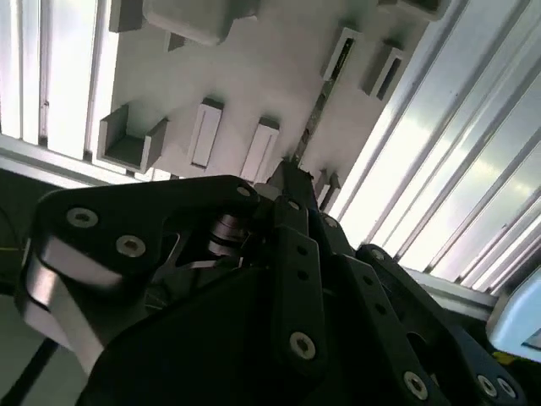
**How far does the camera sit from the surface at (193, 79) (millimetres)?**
258 millimetres

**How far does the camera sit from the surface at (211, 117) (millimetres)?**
263 millimetres

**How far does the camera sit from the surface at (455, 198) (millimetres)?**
310 millimetres

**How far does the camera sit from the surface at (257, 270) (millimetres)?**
90 millimetres

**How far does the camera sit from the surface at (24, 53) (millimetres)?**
260 millimetres

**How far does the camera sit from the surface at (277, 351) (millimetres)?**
61 millimetres

